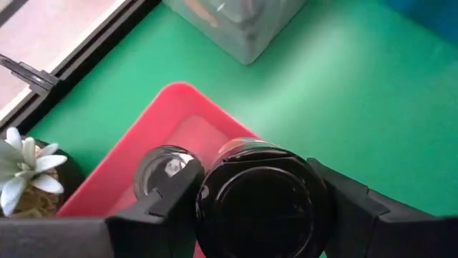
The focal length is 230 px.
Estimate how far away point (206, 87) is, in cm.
27.0
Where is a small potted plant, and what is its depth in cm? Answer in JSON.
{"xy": [21, 172], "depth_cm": 16.4}
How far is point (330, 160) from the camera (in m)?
0.25
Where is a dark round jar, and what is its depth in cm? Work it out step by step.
Location: (261, 204)
Opposite edges: (197, 198), (328, 198)
Size in pixels = 328 - 197 = 131 px
Real size ≈ 4.2 cm
Depth = focal length · real size / size in pixels = 230 · 4.2 / 131 = 7.4 cm
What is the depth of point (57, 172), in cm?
19.1
